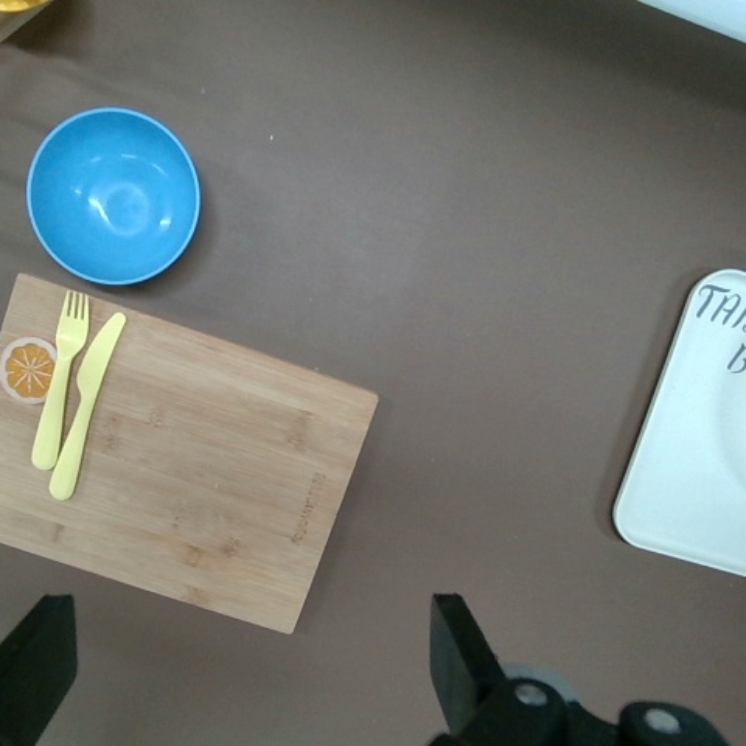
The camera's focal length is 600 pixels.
The lateral correction needed for the orange at <27, 364> is to the left.
From the fingertips, the nearer of the cutting board at <223, 446> and the blue bowl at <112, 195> is the cutting board.
